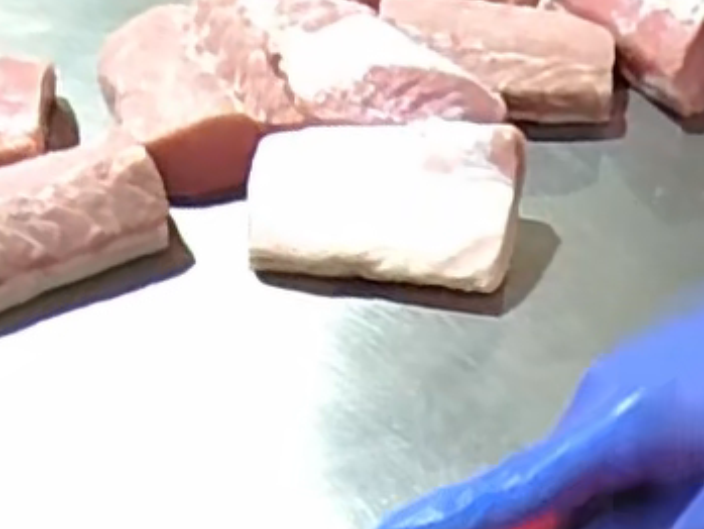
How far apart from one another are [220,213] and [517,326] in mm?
234

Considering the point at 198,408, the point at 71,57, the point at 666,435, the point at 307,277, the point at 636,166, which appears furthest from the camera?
the point at 71,57

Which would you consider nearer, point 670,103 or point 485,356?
point 485,356

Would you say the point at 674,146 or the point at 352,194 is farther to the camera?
the point at 674,146

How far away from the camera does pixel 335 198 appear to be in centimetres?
76.3

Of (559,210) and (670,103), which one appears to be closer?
(559,210)

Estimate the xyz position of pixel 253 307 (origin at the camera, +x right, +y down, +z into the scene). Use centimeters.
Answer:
(-6.7, 2.9, 76.1)

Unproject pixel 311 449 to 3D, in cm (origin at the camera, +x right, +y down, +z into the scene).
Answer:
(-2.4, 10.9, 67.1)

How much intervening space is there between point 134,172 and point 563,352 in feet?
1.019

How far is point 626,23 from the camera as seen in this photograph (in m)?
0.899

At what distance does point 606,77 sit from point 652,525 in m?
0.591

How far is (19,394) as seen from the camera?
2.305 feet

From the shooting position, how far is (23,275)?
2.439ft

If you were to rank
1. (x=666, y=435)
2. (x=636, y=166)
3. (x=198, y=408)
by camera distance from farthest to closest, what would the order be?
1. (x=636, y=166)
2. (x=198, y=408)
3. (x=666, y=435)

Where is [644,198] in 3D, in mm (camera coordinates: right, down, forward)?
(218, -49, 826)

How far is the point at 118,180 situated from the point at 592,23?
41.6 centimetres

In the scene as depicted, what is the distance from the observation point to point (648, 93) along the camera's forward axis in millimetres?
919

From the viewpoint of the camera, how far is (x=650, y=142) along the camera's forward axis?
0.879m

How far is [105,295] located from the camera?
0.764m

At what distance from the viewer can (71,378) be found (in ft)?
2.358

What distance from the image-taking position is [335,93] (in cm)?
82.9

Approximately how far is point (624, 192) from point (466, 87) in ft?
0.463

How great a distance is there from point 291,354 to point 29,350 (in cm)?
17.0
